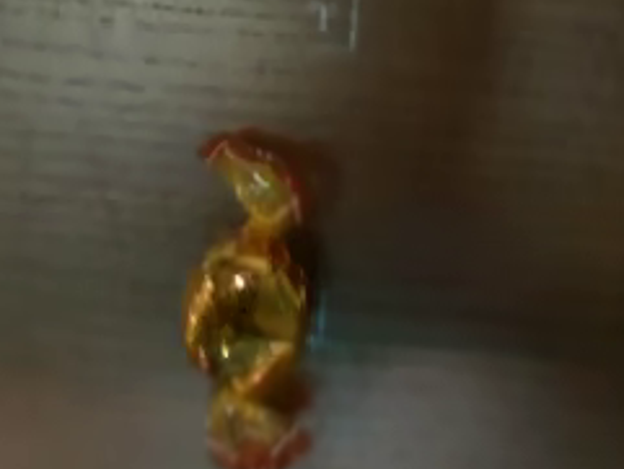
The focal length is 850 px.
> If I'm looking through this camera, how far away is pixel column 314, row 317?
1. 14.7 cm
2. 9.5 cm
1
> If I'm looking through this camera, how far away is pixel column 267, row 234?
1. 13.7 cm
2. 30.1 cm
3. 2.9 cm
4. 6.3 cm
1
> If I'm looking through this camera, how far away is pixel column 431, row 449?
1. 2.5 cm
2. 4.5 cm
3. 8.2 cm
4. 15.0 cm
4
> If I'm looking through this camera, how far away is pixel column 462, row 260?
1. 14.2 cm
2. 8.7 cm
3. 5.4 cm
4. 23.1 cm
1
